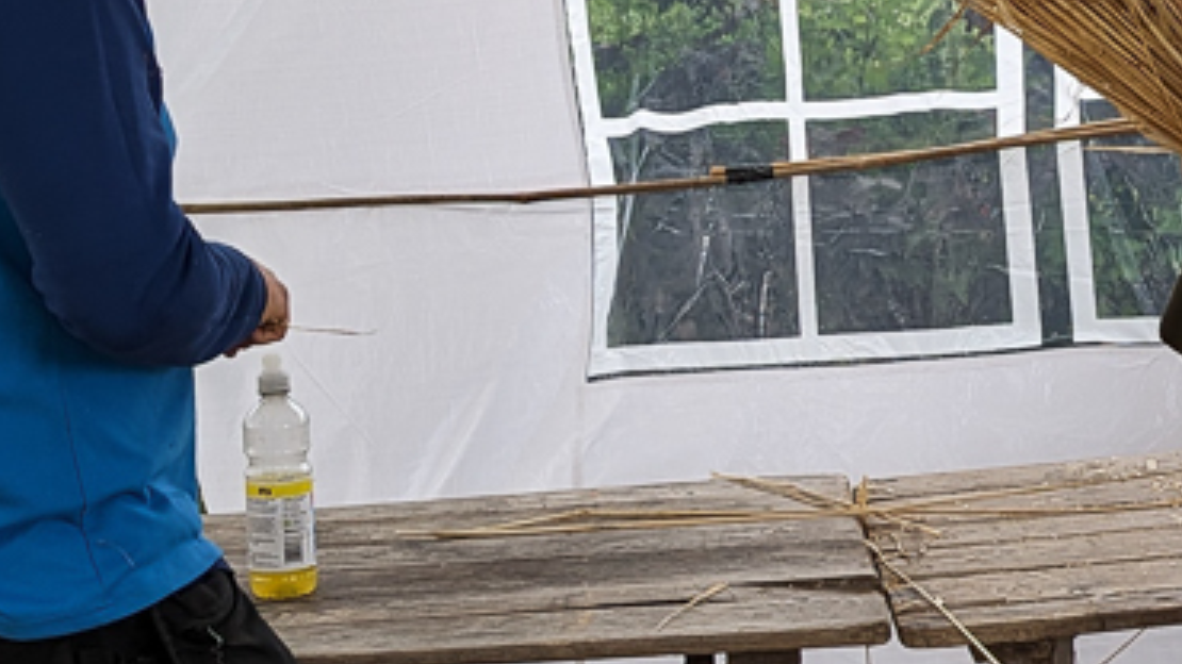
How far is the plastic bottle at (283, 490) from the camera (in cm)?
244.1
